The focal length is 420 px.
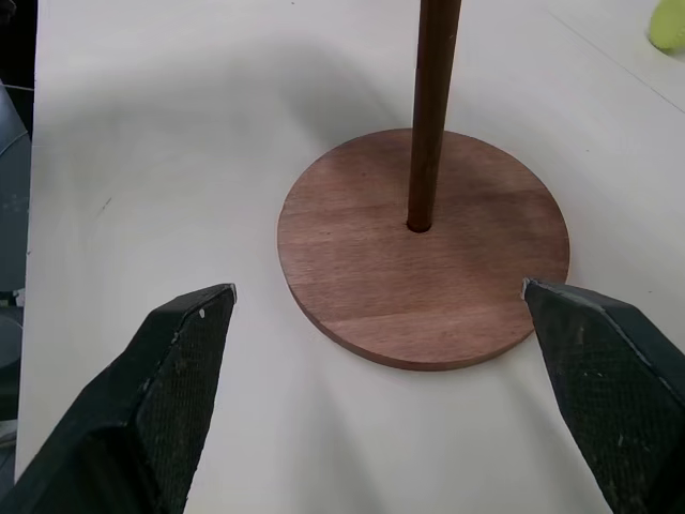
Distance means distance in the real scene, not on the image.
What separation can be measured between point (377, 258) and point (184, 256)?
3.96 inches

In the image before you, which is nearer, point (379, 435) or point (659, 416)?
point (659, 416)

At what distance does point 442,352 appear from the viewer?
17.2 centimetres

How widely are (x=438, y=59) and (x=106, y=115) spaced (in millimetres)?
248

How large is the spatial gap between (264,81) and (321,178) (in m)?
0.12

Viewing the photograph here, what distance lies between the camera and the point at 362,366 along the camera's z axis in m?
0.18

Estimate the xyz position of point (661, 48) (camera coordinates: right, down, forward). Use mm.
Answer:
(231, -148, 297)

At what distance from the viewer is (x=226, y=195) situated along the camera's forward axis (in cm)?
24.1

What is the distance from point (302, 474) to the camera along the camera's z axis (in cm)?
15.9

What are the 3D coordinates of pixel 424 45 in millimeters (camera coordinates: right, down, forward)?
(28, -69, 136)

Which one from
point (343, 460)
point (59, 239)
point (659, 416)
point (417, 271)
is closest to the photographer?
point (659, 416)

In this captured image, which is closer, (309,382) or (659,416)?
(659,416)

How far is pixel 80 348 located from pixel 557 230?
0.761ft

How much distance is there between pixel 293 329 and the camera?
193mm

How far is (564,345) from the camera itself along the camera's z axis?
0.08 metres

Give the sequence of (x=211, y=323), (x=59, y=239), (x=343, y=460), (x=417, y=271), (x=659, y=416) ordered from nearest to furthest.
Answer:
1. (x=659, y=416)
2. (x=211, y=323)
3. (x=343, y=460)
4. (x=417, y=271)
5. (x=59, y=239)

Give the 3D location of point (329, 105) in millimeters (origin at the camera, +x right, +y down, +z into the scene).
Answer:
(-5, -101, 280)

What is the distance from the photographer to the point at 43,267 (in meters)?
0.22

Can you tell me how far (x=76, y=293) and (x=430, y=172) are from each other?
183mm

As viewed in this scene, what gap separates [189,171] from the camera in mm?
253

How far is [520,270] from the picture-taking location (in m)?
0.19

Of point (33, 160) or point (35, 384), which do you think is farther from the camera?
point (33, 160)

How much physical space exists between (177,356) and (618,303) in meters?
0.08
